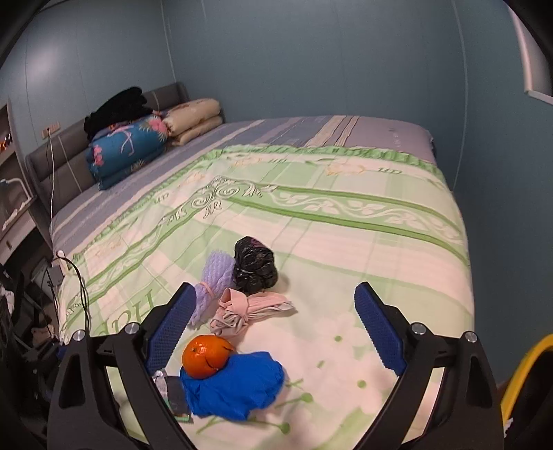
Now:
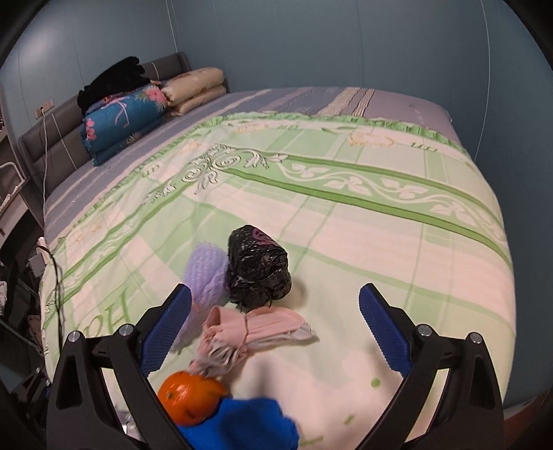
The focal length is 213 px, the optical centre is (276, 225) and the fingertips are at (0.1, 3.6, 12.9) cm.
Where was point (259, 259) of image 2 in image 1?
[255, 256]
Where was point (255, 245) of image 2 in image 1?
[253, 247]
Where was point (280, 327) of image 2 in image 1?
[270, 302]
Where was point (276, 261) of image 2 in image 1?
[266, 257]
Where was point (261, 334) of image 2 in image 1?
[258, 306]
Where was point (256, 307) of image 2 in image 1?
[254, 292]
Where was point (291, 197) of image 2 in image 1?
[279, 218]
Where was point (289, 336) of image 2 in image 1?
[276, 308]
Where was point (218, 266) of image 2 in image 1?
[227, 266]
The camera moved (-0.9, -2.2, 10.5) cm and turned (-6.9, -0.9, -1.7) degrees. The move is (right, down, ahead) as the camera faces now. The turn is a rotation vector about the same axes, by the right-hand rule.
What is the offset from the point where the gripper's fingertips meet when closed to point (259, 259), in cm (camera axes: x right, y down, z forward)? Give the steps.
Same point in image 1: (255, 256)
Lens distortion: small
Corrected for the turn = (255, 256) rotated by (6.9, 0.9, 1.7) degrees = (258, 230)
Parallax in y = 230 - 259 = -29 px
Pixels from centre = 230 - 225 = 5 px
Depth = (focal length * move down - pixels from centre * move ahead) / parallax = (213 * (-2.2) - 5 * 10.5) / (-29) = (-468.6 - 52.5) / (-29) = -521.1 / (-29) = 18.0 cm
Right of the camera = (x - centre x) * depth / focal length = (259 - 276) * 18.0 / 213 = -1.4 cm
Down from the camera = (y - centre y) * depth / focal length = (259 - 225) * 18.0 / 213 = 2.9 cm
Offset = (right, down, depth) - fingertips = (-1.4, 2.9, 18.0) - (0.1, 3.6, 12.9) = (-1.5, -0.7, 5.1) cm
Is that point where the fingertips would close? no
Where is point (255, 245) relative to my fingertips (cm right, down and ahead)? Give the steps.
Same point in image 1: (253, 247)
Lens distortion: small
Corrected for the turn = (253, 247) rotated by (6.9, 0.9, 1.7) degrees = (256, 221)
Parallax in y = 221 - 245 = -24 px
Pixels from centre = 221 - 225 = -4 px
Depth = (focal length * move down - pixels from centre * move ahead) / parallax = (213 * (-2.2) - (-4) * 10.5) / (-24) = (-468.6 - (-42)) / (-24) = -426.6 / (-24) = 17.8 cm
Right of the camera = (x - centre x) * depth / focal length = (255 - 276) * 17.8 / 213 = -1.8 cm
Down from the camera = (y - centre y) * depth / focal length = (245 - 225) * 17.8 / 213 = 1.7 cm
Offset = (right, down, depth) - fingertips = (-1.8, 1.7, 17.8) - (0.1, 3.6, 12.9) = (-1.9, -1.9, 4.9) cm
Is that point where the fingertips would close? no
